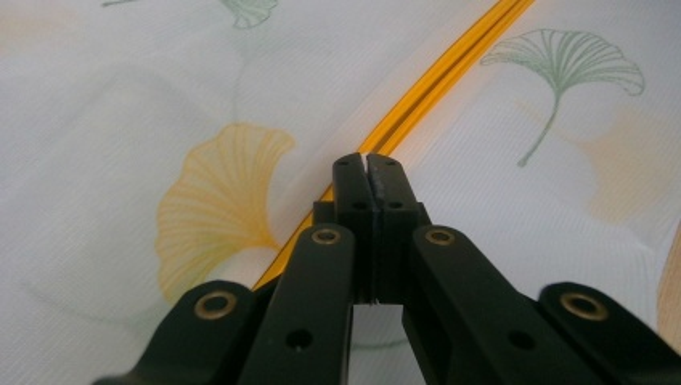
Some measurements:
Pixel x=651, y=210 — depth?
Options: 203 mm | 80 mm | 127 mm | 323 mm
127 mm
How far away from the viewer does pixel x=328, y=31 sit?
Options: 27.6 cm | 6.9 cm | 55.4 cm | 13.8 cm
13.8 cm
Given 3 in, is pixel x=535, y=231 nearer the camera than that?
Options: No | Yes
No
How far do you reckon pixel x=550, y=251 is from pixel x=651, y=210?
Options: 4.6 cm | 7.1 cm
4.6 cm
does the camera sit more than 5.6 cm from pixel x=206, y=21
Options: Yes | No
Yes
